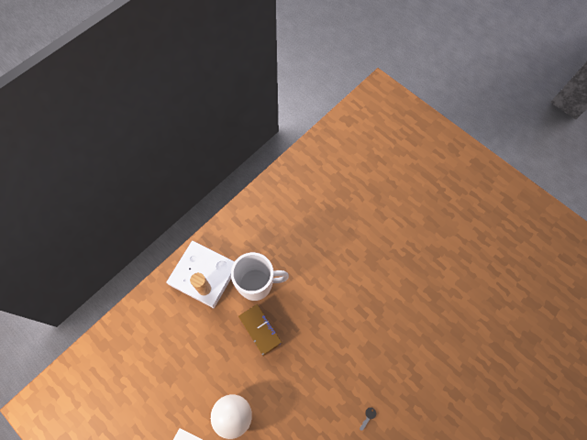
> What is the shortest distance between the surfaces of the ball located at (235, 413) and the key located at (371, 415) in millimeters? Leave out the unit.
184
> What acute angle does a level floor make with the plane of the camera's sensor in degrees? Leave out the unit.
21
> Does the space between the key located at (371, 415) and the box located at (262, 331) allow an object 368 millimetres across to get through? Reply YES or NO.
NO.
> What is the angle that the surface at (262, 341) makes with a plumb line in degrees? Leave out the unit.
90
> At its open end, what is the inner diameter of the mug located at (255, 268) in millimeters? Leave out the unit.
64
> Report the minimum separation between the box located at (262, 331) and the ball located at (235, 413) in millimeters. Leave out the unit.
75
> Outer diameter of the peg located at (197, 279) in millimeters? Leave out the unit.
26
